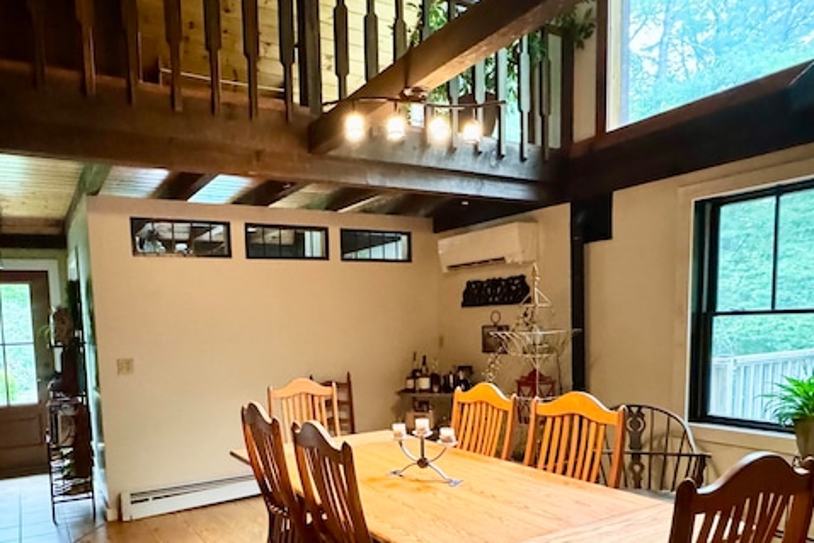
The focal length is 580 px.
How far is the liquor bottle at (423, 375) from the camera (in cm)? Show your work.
Edges: (422, 354), (427, 392)
Actual span ≈ 33.4 cm
Span in the image = sqrt((427 - 422)^2 + (392 - 354)^2) = 38 px
Depth = focal length * actual span / span in the image = 580 * 33.4 / 38 = 509.8 cm
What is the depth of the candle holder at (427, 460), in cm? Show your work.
Edges: (395, 439), (461, 483)
Actual span ≈ 34.9 cm
Span in the image = sqrt((461 - 395)^2 + (483 - 439)^2) = 79 px
Depth = focal length * actual span / span in the image = 580 * 34.9 / 79 = 256.2 cm
